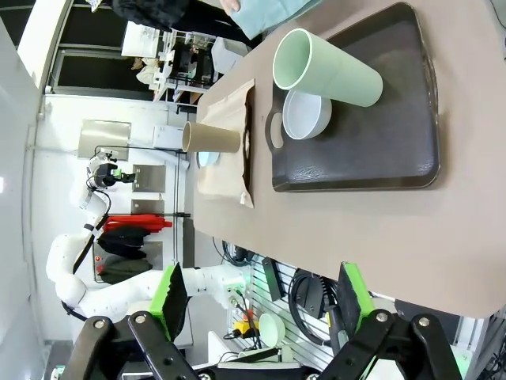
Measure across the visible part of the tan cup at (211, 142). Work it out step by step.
Real size ≈ 7.0 cm
Edge pixels: (211, 127), (211, 151)
Apparent size = 151 − 127 = 24 px
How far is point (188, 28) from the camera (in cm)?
224.6
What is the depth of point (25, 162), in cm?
306.7
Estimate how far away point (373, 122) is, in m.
0.419
